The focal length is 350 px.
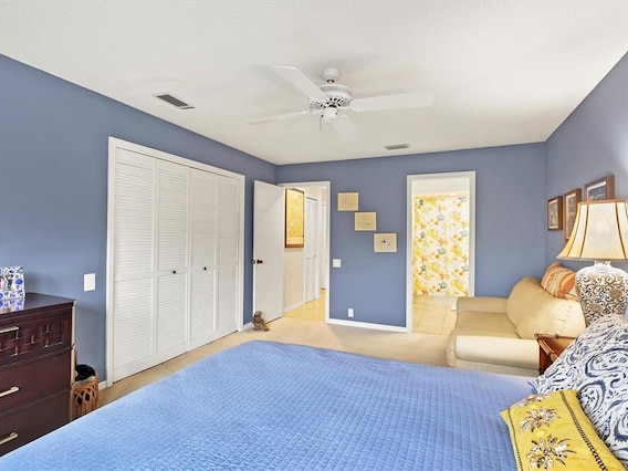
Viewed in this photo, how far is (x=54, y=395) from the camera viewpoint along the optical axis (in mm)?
2031

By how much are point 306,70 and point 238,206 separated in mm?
2524

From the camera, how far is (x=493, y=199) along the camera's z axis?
4.37 metres

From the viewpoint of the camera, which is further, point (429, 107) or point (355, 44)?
point (429, 107)

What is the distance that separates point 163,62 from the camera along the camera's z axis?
2271mm

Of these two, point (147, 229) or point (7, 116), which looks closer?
point (7, 116)

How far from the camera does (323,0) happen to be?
167 cm

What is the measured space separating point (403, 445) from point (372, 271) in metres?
3.94

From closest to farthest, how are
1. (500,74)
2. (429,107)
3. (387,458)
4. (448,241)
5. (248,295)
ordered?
(387,458)
(500,74)
(429,107)
(248,295)
(448,241)

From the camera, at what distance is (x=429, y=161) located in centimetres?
468

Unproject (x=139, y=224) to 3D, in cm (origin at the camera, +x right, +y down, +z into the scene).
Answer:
(-161, -10, 320)

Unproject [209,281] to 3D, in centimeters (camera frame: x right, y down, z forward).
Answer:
(-124, 54, 411)

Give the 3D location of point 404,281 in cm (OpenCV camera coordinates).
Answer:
(123, 63, 478)

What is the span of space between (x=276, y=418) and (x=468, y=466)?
612mm

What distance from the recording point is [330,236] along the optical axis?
5.21 metres

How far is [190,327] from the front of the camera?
3824 mm

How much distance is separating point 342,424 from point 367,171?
4.19 meters

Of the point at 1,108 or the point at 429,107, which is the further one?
the point at 429,107

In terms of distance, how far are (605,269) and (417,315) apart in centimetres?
383

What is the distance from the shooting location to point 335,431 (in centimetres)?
114

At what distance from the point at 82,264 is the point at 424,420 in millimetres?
2692

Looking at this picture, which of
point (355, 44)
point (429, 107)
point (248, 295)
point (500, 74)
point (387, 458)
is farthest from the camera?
point (248, 295)

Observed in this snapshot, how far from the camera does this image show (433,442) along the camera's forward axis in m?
1.08
